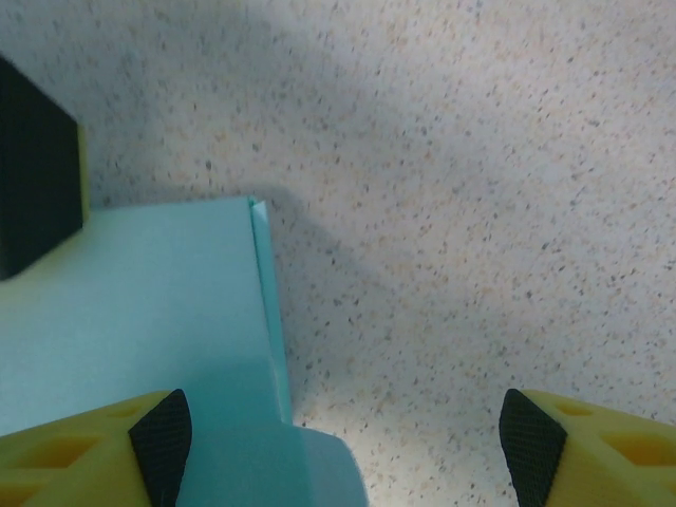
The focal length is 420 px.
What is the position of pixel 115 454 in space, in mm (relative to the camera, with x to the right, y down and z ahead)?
(-36, 31, 65)

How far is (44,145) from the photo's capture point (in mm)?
121

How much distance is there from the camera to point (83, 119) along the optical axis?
8.16 inches

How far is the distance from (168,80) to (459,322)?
0.667ft

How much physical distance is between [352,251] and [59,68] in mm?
178

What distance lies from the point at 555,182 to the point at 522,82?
0.068 m

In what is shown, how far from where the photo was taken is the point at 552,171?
25.4 centimetres

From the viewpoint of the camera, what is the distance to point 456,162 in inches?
9.56

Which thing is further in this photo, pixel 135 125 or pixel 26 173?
pixel 135 125

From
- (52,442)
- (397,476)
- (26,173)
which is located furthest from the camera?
(397,476)

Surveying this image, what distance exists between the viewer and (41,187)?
121mm

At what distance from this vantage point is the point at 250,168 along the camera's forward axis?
218 mm

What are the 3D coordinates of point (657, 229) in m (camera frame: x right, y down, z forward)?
(0.203, -0.018, 0.261)

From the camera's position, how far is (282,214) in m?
0.216

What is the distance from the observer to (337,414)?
201mm

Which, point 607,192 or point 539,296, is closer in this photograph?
point 539,296

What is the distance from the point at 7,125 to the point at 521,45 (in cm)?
28.3
